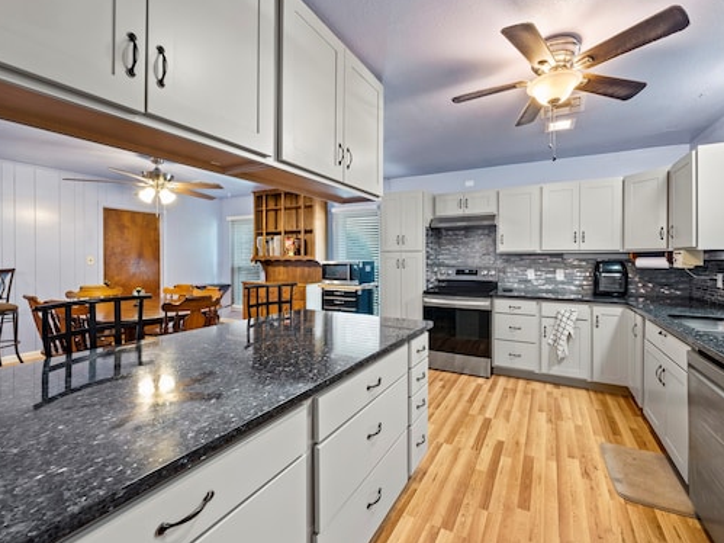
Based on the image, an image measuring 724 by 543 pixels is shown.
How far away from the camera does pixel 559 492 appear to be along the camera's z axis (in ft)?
5.90

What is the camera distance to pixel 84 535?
1.91 ft

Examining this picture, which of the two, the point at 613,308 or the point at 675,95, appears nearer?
the point at 675,95

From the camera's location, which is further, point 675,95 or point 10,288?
point 10,288

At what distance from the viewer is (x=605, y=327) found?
3.06m

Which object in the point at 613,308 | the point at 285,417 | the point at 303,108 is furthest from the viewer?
the point at 613,308

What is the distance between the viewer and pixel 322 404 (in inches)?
44.0

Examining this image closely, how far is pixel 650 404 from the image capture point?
2314 mm

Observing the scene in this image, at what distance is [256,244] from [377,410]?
188 inches

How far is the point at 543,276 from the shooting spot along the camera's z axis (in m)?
3.85

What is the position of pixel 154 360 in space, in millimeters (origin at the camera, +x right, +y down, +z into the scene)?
(-771, 335, 1338)

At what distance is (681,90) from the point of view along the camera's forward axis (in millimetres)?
2219

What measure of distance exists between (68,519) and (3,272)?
5416mm

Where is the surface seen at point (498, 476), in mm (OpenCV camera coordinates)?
(823, 1219, 1951)

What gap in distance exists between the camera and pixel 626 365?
9.69 ft

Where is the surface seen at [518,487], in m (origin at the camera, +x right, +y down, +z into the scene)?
(0.90, 1.22, 1.86)

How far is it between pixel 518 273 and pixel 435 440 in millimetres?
2452

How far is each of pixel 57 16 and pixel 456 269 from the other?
13.3 feet

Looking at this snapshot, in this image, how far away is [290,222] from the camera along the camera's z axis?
218 inches

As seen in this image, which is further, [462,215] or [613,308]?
[462,215]

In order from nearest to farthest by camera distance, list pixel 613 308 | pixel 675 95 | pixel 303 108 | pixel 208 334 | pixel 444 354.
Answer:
pixel 303 108 < pixel 208 334 < pixel 675 95 < pixel 613 308 < pixel 444 354

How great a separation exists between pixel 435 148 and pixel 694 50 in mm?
2162

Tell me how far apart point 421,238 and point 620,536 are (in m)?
3.05
